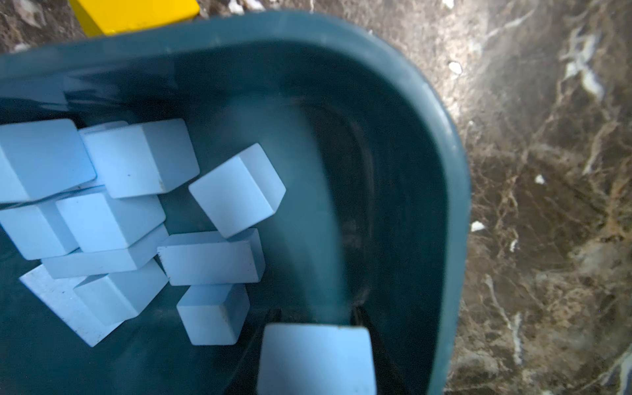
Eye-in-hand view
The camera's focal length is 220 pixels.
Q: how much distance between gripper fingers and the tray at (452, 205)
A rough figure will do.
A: 71 millimeters
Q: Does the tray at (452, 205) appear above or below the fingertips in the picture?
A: above
